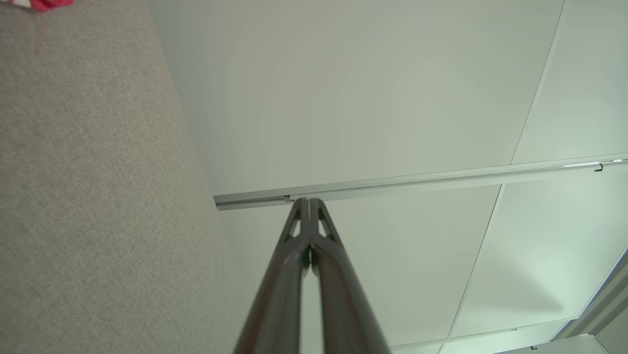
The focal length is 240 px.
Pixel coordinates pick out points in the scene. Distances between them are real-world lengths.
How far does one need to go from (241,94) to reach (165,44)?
199 mm

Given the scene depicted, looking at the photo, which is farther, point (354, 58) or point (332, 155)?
point (332, 155)

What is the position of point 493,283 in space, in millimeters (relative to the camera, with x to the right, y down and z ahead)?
(877, 468, 1143)

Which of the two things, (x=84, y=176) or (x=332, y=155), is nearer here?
(x=84, y=176)

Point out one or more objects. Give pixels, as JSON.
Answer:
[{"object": "garment", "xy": [46, 4]}]

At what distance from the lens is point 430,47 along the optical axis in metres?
0.609

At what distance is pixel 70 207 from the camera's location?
0.158m

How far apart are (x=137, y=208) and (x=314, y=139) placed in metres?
0.536

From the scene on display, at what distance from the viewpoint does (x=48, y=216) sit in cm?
14.3

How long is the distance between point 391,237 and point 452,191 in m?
0.273

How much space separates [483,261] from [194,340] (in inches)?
46.77

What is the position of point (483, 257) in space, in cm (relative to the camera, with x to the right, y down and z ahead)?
(74.5, 30.7, 103.8)

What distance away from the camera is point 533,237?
1011mm

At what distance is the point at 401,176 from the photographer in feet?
2.615

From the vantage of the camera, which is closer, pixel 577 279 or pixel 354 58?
pixel 354 58

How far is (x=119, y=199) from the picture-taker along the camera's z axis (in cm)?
20.5

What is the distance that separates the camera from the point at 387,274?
1.024 m

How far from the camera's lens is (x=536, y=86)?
2.240ft
